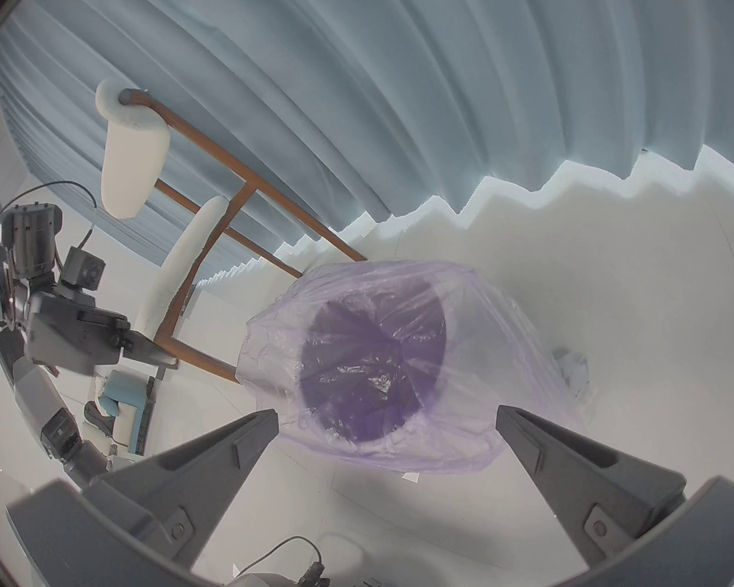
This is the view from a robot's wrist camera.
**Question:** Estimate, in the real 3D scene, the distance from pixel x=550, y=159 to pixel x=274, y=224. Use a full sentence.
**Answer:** Measured in 3D, the distance from pixel x=550, y=159 to pixel x=274, y=224 is 98.6 centimetres.

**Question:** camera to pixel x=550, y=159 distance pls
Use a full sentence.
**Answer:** The distance from the camera to pixel x=550, y=159 is 38.9 centimetres.

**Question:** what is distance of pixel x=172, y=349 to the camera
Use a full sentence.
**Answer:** The z-distance from the camera to pixel x=172, y=349 is 34.7 centimetres.

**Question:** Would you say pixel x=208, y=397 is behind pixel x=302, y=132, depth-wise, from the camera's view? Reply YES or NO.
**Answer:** YES

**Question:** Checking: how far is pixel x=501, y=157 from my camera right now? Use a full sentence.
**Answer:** In this image, the depth of pixel x=501, y=157 is roughly 44.7 centimetres.

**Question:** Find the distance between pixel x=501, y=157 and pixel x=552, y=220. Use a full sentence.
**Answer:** The distance separating pixel x=501, y=157 and pixel x=552, y=220 is roughly 18.2 centimetres.

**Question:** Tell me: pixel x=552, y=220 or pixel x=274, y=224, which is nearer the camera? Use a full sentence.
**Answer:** Pixel x=552, y=220 and pixel x=274, y=224 differ in depth, and the closer of them is pixel x=552, y=220.

